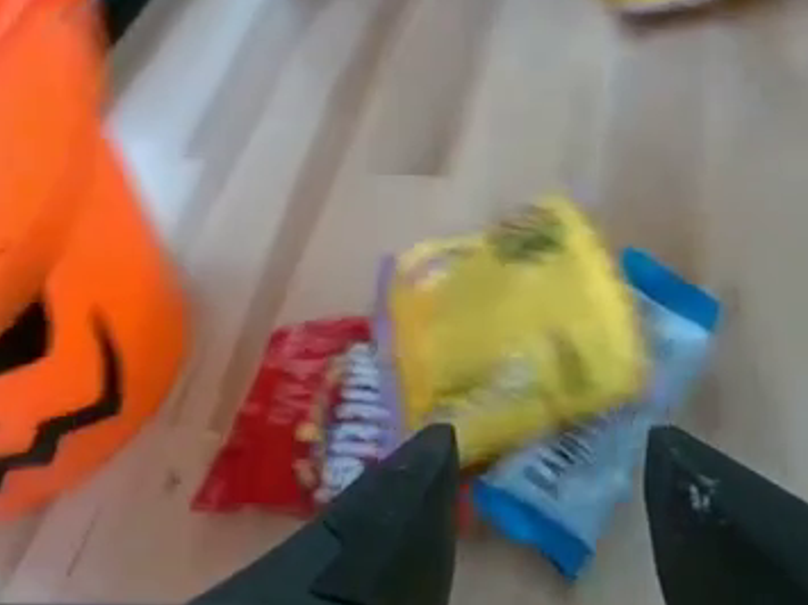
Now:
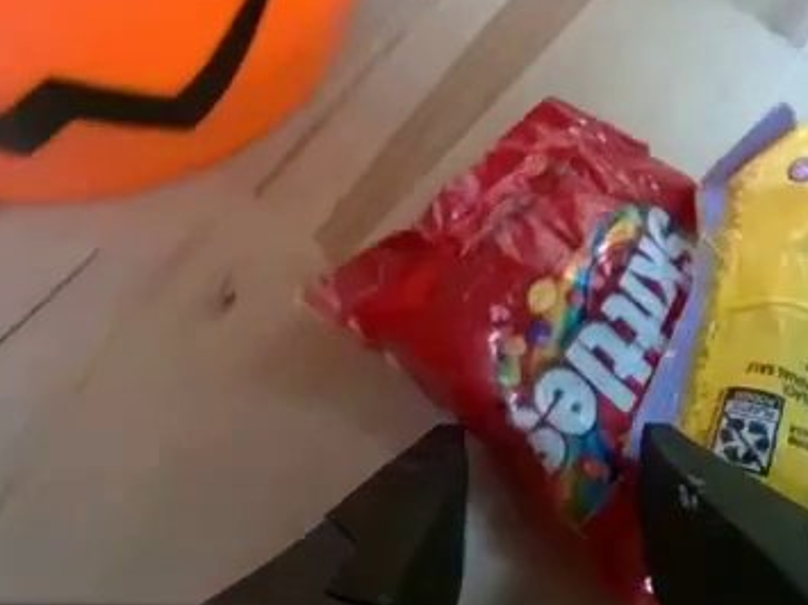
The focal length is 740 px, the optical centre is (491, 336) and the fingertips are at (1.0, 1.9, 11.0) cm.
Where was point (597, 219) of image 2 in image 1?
[320, 373]
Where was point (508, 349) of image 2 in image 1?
[300, 467]
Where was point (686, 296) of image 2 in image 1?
[383, 378]
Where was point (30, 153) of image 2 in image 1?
[52, 460]
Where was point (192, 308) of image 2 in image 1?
[159, 493]
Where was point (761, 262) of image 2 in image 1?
[408, 330]
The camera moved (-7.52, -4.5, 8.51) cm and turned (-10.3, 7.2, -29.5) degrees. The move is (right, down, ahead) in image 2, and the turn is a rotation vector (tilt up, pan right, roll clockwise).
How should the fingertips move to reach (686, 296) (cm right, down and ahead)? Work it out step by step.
In image 1: (383, 378)
Lens distortion: small
Without the rotation = (383, 378) rotated by (10.3, -7.2, 29.5) degrees = (315, 164)
Disparity in x = 315 − 686 = -371 px
Pixels from centre = 315 − 491 = -176 px
Depth = (focal length × move right − pixels from centre × move ahead) / disparity = (740 × (-7.52) − (-176) × 8.51) / (-371) = (-5564.8 − (-1497.76)) / (-371) = -4067.04 / (-371) = 11.0 cm
Right of the camera = (x − centre x) × depth / focal length = (686 − 491) × 11.0 / 740 = 2.9 cm
Down from the camera = (y − centre y) × depth / focal length = (296 − 336) × 11.0 / 740 = -0.6 cm
From the fingertips = (right, down, depth) − fingertips = (2.9, -0.6, 11.0) − (1.0, 1.9, 11.0) = (1.9, -2.5, 0.0) cm
Would the fingertips close on that exact spot? no
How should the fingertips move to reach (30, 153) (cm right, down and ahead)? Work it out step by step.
In image 1: (52, 460)
Lens distortion: small
Without the rotation = (52, 460) rotated by (10.3, -7.2, 29.5) degrees = (-58, 56)
Disparity in y = 56 − 153 = -97 px
Pixels from centre = 56 − 336 = -280 px
Depth = (focal length × move down − pixels from centre × move ahead) / disparity = (740 × (-4.5) − (-280) × 8.51) / (-97) = (-3330 − (-2382.8)) / (-97) = -947.2 / (-97) = 9.8 cm
Right of the camera = (x − centre x) × depth / focal length = (30 − 491) × 9.8 / 740 = -6.1 cm
Down from the camera = (y − centre y) × depth / focal length = (153 − 336) × 9.8 / 740 = -2.4 cm
From the fingertips = (right, down, depth) − fingertips = (-6.1, -2.4, 9.8) − (1.0, 1.9, 11.0) = (-7.1, -4.3, -1.2) cm
Would the fingertips close on that exact spot? no
